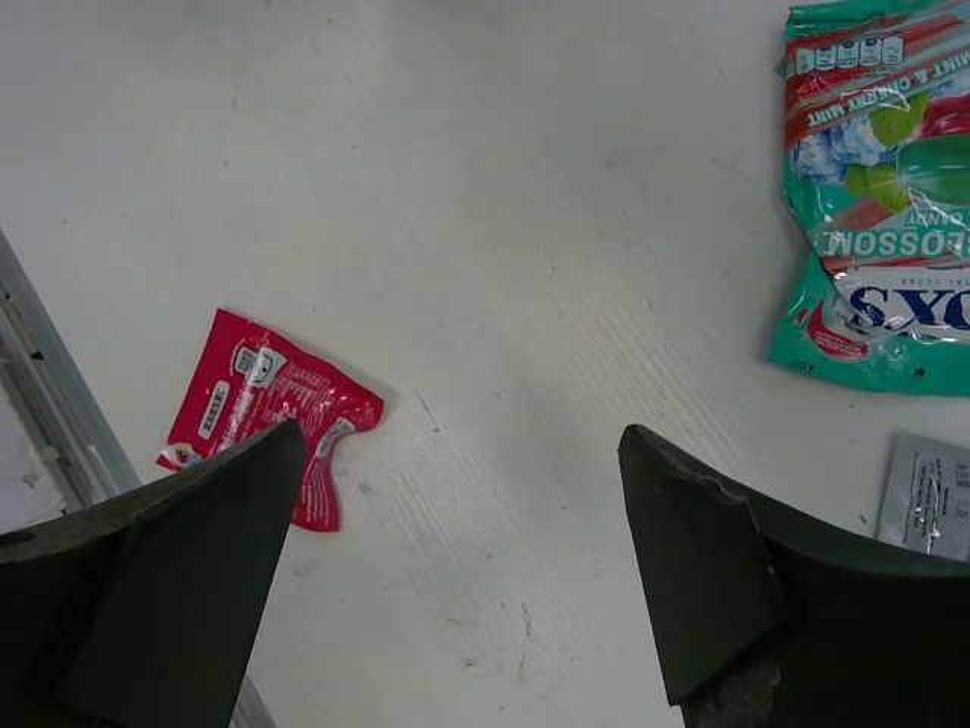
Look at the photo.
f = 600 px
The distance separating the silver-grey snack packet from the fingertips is 9 inches.
